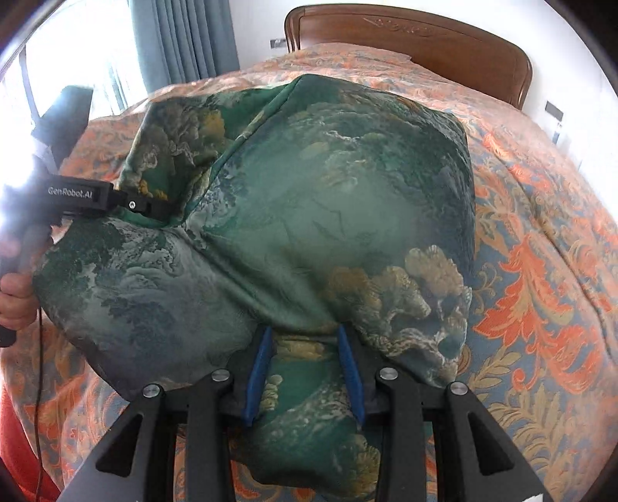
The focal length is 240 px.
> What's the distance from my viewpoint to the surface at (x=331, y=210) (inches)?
Approx. 4.3 in
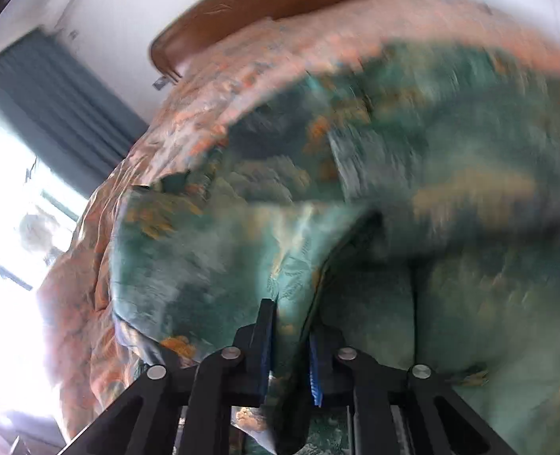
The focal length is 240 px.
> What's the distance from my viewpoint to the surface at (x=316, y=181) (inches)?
Approx. 7.8 in
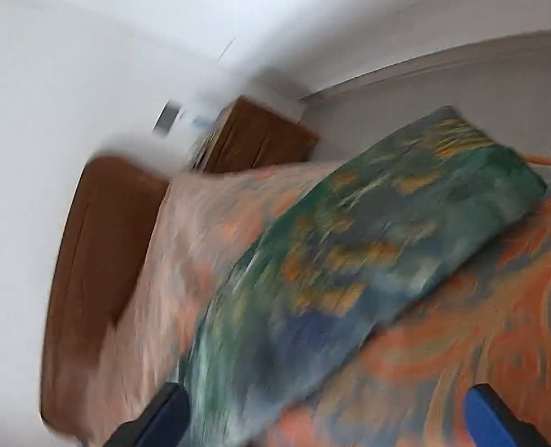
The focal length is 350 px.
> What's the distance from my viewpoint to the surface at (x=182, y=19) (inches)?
Approx. 59.1 in
